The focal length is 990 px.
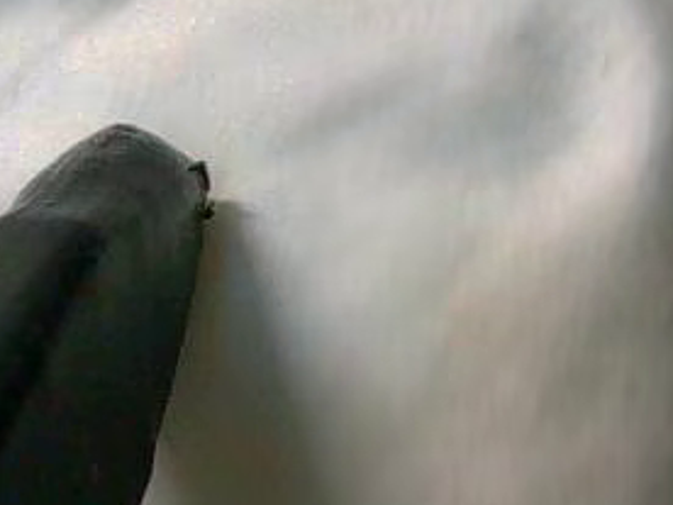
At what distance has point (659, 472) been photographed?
10.3cm

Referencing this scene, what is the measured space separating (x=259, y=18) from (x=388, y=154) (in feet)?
0.08

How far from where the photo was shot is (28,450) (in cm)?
6.7

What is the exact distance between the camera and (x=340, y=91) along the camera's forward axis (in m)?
0.11

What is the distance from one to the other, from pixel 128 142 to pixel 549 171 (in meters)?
0.04

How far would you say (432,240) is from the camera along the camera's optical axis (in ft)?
0.35

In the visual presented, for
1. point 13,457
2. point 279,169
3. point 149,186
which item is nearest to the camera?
point 13,457

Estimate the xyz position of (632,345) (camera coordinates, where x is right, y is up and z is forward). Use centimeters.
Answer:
(3.1, -1.0, 10.3)

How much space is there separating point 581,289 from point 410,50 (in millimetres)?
34

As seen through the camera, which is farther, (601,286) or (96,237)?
(601,286)

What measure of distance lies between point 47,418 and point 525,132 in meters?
0.06

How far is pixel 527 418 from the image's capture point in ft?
0.33

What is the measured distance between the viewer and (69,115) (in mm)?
117

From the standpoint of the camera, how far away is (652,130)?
0.11 m

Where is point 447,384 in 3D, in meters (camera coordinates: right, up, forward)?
(0.011, -0.013, 0.100)

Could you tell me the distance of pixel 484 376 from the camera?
0.10 metres

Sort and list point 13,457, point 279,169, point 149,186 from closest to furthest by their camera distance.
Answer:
1. point 13,457
2. point 149,186
3. point 279,169

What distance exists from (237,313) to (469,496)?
0.097 ft

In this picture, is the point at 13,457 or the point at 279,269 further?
the point at 279,269

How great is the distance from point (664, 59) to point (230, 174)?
0.05m

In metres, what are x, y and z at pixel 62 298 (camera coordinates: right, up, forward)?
(-0.019, -0.003, 0.072)

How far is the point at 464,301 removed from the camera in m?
0.10

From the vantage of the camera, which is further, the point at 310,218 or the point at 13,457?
the point at 310,218
